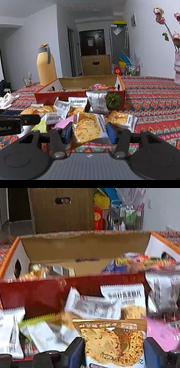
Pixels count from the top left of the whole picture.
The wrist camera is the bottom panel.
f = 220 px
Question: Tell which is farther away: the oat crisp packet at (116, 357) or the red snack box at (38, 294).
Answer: Looks like the red snack box.

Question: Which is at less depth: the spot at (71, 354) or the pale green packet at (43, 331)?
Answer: Going with the spot at (71, 354).

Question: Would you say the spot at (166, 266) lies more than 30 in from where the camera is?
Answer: No.

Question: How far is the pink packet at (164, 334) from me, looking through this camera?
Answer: Somewhere near 24.6 cm.

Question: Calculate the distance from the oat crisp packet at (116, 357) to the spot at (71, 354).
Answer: It comes to 4.4 cm.

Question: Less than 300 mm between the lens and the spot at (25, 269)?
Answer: No.

